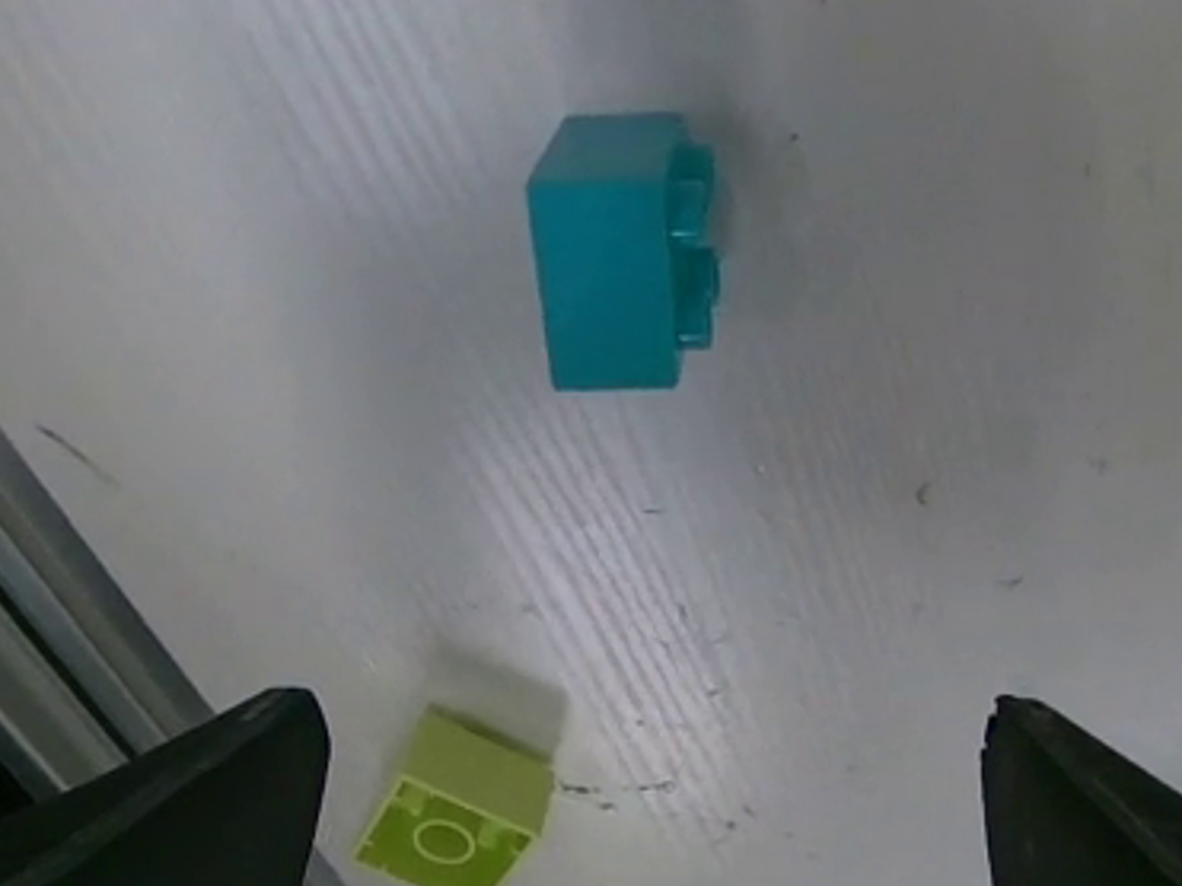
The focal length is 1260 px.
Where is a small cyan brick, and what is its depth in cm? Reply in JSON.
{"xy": [619, 253], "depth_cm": 17.2}
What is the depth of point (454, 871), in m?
0.271
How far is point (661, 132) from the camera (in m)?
0.182
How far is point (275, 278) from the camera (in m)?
0.213
